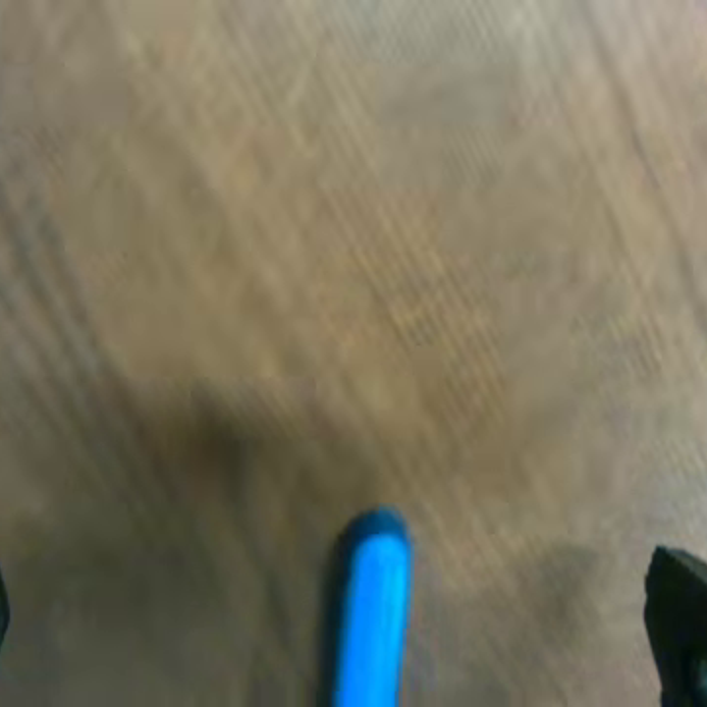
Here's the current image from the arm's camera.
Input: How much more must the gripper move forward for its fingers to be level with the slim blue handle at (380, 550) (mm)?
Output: 13
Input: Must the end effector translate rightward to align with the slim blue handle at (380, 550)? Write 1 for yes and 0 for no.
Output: 1
